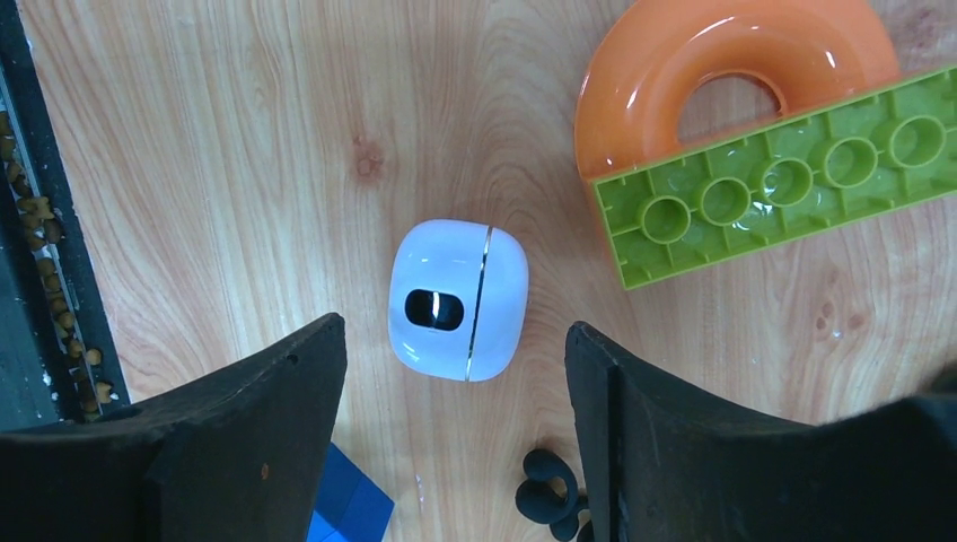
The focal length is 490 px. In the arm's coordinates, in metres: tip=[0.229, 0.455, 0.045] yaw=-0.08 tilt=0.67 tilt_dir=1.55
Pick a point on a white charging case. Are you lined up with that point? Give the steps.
White charging case: at (459, 270)
Going straight down, the gripper lands at: (455, 322)
Gap right in the image ≈ 0.002 m
Gap up in the image ≈ 0.016 m
Image right, in the arm's axes = (cos(yaw), sin(yaw)) = (cos(-0.08), sin(-0.08)) = (0.997, -0.080)
Image up, in the arm's axes = (-sin(yaw), cos(yaw)) = (0.080, 0.997)
Move = gap right × image right + gap up × image up = 0.002 × (0.997, -0.080) + 0.016 × (0.080, 0.997) = (0.003, 0.016) m
Goal = tip + move = (0.229, 0.455) + (0.003, 0.016) = (0.232, 0.471) m
Distance to move = √(0.003² + 0.016²) = 0.016 m
Lined up (within 0.02 m)? 0.016 < 0.02, so yes
